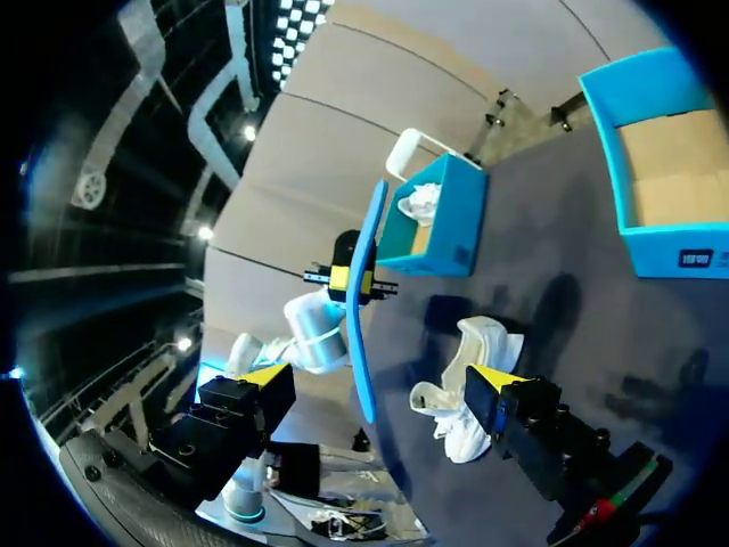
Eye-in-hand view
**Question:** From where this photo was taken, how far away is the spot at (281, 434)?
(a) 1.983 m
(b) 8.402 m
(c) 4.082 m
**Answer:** a

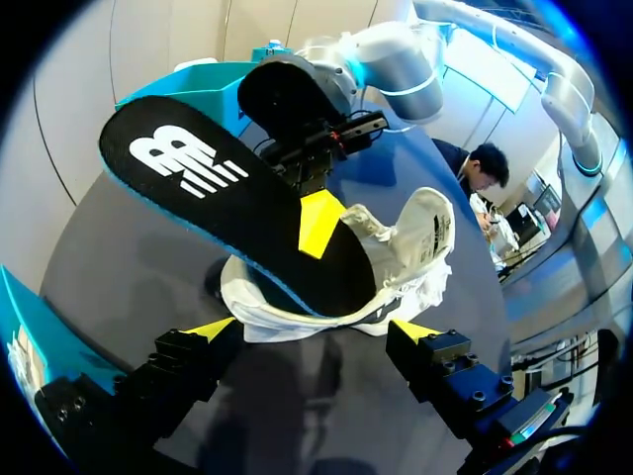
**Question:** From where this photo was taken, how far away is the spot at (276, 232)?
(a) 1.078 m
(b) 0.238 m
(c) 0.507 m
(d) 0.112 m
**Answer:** d

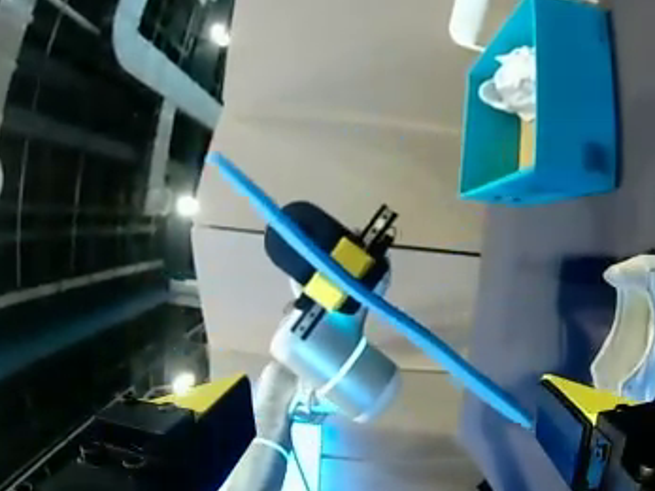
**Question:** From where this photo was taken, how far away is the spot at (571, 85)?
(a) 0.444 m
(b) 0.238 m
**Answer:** a

